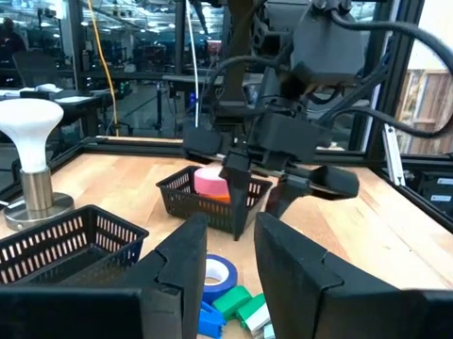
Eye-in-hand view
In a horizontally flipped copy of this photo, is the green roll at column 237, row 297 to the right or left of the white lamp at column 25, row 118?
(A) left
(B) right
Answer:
(A)
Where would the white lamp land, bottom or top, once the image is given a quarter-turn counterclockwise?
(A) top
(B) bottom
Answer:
(B)
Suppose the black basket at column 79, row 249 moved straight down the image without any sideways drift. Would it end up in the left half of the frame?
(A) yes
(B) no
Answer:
(A)
